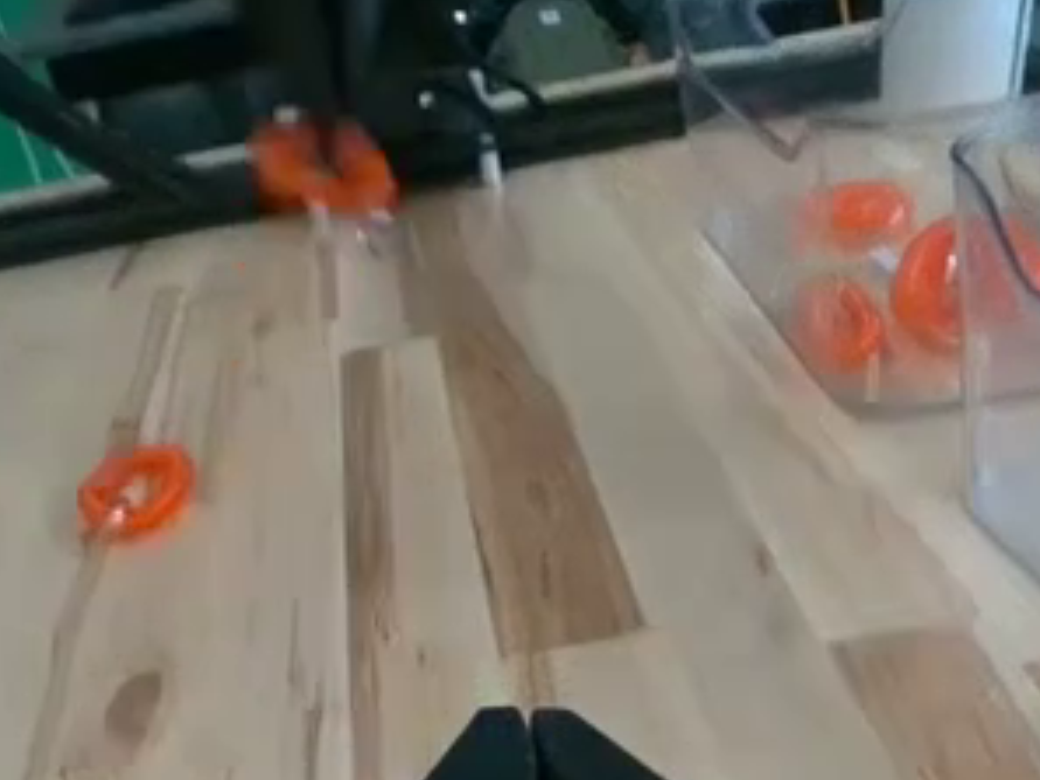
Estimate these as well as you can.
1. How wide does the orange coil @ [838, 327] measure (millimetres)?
About 31 millimetres, judging by the image.
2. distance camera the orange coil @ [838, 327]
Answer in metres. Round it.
About 0.44 metres.
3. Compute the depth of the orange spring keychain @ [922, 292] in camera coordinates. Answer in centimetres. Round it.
That's 43 centimetres.
